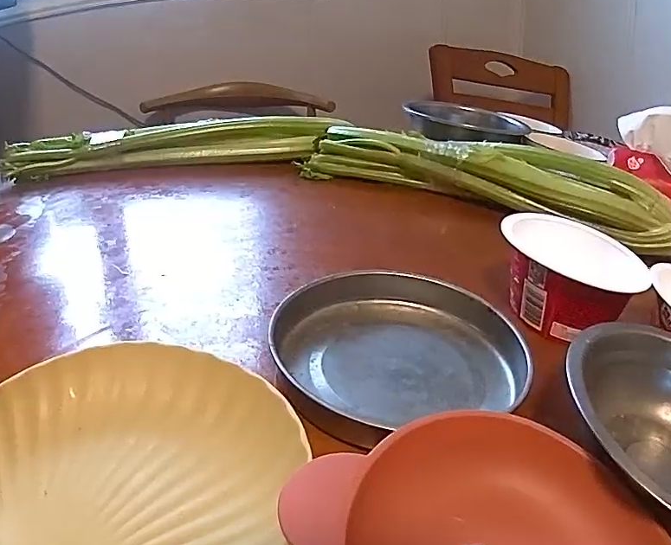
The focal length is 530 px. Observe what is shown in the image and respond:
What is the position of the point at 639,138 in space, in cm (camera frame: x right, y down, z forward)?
(36.1, -17.6, 54.2)

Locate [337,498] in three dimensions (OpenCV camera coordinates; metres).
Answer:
(0.002, 0.074, 0.165)

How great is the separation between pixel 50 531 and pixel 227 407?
0.297 ft

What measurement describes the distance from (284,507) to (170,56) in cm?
138.0

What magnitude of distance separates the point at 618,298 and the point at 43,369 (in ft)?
1.05

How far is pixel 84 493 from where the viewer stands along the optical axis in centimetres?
18.1

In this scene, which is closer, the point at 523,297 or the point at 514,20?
the point at 523,297

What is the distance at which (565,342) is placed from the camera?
0.32m

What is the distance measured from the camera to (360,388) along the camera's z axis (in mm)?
264

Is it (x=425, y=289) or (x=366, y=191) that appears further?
(x=366, y=191)

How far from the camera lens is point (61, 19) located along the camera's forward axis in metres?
1.16

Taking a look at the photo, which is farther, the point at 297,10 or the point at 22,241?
the point at 297,10

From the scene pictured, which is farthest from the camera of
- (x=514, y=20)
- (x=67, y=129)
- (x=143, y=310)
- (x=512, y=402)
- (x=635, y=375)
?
(x=514, y=20)

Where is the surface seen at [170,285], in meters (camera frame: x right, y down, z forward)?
(-0.110, 0.007, 0.345)

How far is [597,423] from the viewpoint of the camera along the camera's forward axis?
195mm

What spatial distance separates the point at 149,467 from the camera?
0.642ft

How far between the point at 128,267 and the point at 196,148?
0.27 m

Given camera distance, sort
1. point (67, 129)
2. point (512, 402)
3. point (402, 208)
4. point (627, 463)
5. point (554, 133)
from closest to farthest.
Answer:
point (627, 463) → point (512, 402) → point (402, 208) → point (554, 133) → point (67, 129)

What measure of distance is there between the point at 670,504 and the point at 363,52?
1.44 meters

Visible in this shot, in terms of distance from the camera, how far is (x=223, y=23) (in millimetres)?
1294

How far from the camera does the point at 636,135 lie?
0.54 m

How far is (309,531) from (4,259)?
1.170 feet

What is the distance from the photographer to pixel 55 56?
1203 millimetres
